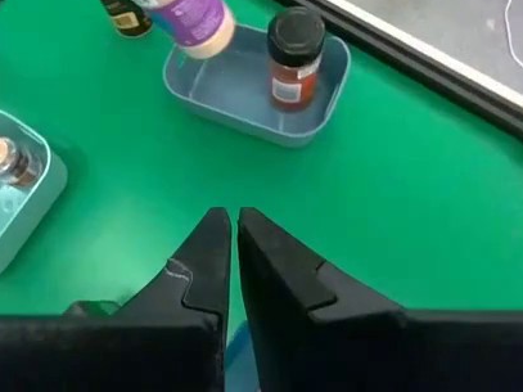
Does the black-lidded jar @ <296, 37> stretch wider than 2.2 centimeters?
yes

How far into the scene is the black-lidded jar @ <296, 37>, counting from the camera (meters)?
0.322 meters

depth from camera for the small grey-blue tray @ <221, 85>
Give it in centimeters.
43.5 centimeters

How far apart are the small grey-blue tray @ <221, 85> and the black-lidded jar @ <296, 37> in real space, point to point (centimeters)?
12.6 centimeters

